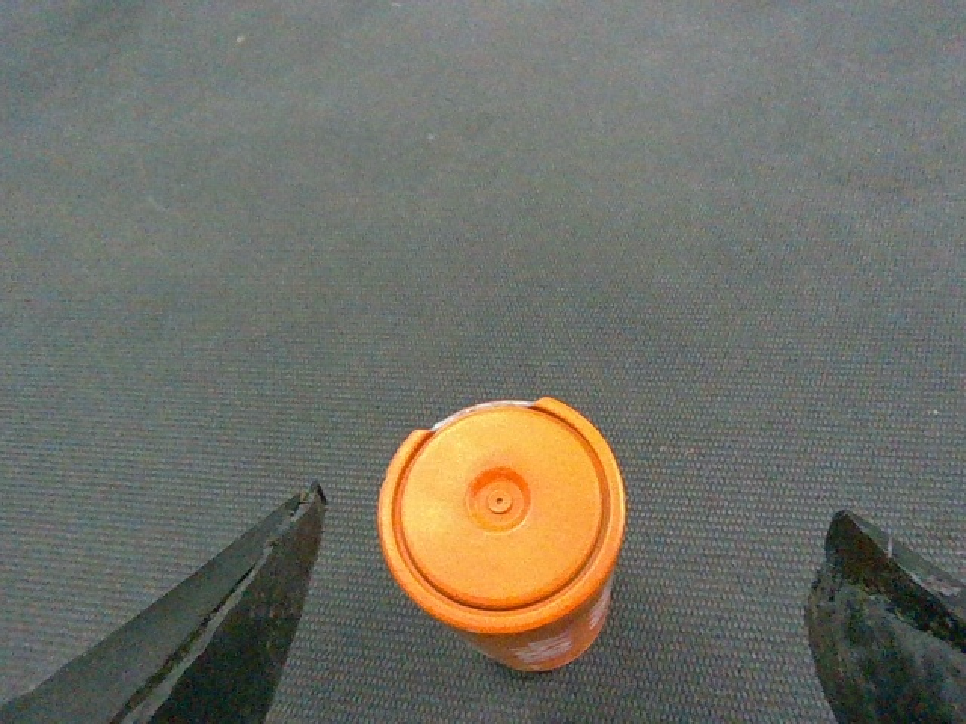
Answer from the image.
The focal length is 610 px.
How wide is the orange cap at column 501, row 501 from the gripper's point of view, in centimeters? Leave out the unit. 4.6
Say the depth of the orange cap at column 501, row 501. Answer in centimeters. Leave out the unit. 11.3
